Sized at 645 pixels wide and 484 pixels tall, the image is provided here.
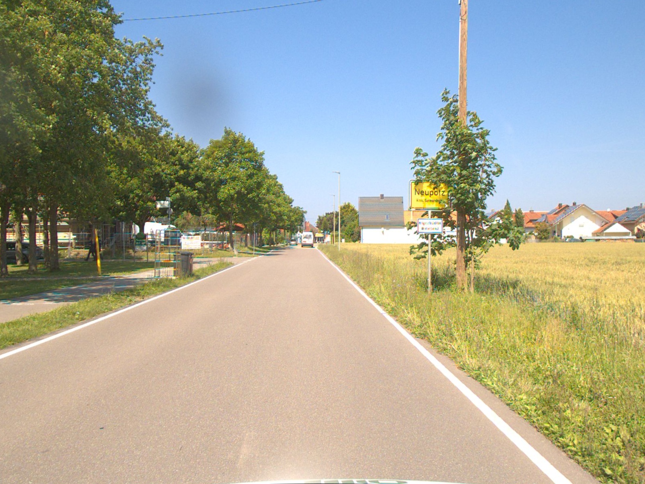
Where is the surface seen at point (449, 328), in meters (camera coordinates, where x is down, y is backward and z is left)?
(1.22, -9.71, -1.89)

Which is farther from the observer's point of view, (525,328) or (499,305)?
(499,305)

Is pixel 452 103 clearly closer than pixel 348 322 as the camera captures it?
No

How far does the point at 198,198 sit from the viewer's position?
187 ft

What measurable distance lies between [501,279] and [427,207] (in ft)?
10.3

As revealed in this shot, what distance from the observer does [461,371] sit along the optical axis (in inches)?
302

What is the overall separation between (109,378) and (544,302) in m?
7.86

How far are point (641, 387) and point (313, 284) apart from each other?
16.5 metres

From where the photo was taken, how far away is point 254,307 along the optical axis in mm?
14893

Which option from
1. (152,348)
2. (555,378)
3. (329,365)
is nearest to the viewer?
(555,378)

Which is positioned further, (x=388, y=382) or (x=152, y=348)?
(x=152, y=348)

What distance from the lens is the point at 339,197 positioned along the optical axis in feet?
226

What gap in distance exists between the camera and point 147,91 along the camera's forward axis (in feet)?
115

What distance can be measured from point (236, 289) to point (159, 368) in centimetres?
1216

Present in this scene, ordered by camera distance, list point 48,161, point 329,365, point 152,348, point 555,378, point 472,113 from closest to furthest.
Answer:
point 555,378, point 329,365, point 152,348, point 472,113, point 48,161

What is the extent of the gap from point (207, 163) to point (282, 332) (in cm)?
4515

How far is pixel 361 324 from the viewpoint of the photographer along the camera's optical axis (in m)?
11.9

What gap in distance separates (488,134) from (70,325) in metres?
9.66

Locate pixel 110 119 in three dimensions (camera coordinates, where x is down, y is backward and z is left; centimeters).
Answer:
(-564, -3158, 1030)

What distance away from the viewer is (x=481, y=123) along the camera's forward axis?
587 inches

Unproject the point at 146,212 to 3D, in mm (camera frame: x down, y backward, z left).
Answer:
(-2308, -54148, 14679)

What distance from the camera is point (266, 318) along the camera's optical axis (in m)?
12.8

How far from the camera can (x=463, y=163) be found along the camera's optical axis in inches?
585
